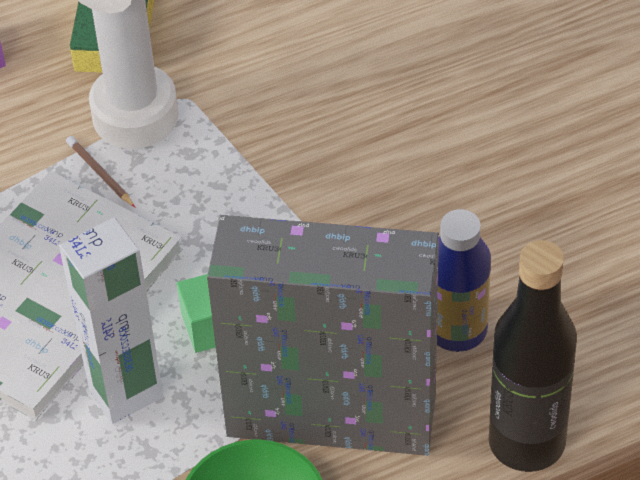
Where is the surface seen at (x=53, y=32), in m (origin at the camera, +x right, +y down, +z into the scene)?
(-0.242, -0.188, 1.942)

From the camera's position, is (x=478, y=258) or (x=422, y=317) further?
(x=478, y=258)

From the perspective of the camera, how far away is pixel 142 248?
1762mm

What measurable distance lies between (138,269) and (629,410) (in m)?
0.407

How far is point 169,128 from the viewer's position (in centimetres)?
185.1

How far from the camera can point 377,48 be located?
191.7 centimetres

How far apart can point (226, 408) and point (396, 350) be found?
16.3 centimetres

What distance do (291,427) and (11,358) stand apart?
23.5 cm

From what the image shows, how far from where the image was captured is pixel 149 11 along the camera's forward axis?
6.341 ft

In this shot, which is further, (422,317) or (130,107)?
(130,107)

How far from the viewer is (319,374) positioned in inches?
62.21

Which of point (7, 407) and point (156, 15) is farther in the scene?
point (156, 15)

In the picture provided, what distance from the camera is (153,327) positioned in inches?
68.24

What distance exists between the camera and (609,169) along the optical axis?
5.975ft

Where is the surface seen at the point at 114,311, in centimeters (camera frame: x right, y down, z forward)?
(-15.1, 5.3, 157.5)

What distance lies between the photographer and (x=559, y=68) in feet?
6.216

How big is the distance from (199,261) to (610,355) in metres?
0.347
